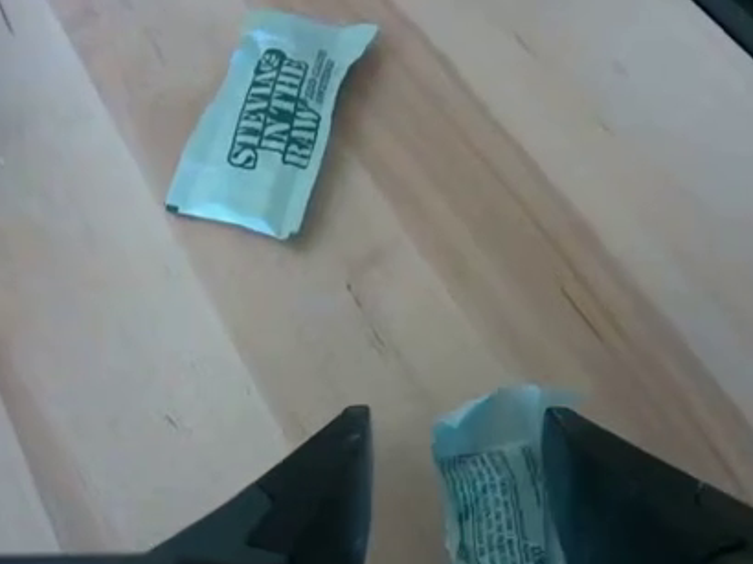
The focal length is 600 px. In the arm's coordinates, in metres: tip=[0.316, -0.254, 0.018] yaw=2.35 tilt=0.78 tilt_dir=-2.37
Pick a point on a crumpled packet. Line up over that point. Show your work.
Crumpled packet: pixel (496, 526)
Going straight down, the gripper lands at: (460, 432)
Gap right in the image ~ 0.006 m
Gap up in the image ~ -0.016 m
Image right, in the arm's axes = (cos(yaw), sin(yaw)) = (cos(2.35), sin(2.35)) = (-0.703, 0.711)
Image up, in the arm's axes = (-sin(yaw), cos(yaw)) = (-0.711, -0.703)
Move = gap right * image right + gap up * image up = 0.006 * (-0.703, 0.711) + (-0.016) * (-0.711, -0.703) = (0.007, 0.016) m
New position = tip + move = (0.316, -0.254) + (0.007, 0.016) = (0.323, -0.238) m
Distance to move = sqrt(0.007**2 + 0.016**2) = 0.017 m
Already lined up (within 0.02 m)? 0.017 < 0.02, so yes
